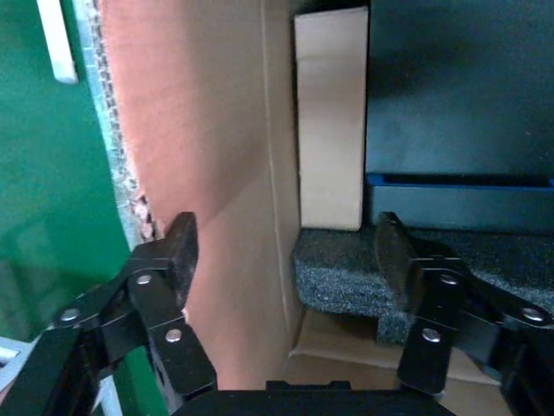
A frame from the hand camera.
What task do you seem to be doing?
Packing or unpacking a box
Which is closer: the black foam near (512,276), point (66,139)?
the black foam near (512,276)
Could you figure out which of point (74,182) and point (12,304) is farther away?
point (12,304)
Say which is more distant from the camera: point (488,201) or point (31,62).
point (31,62)
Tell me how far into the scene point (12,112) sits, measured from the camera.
44.1 inches
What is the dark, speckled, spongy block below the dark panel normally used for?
It is normally used as padding to protect items during shipping.
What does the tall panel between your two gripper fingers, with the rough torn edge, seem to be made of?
It seems to be made of corrugated cardboard.
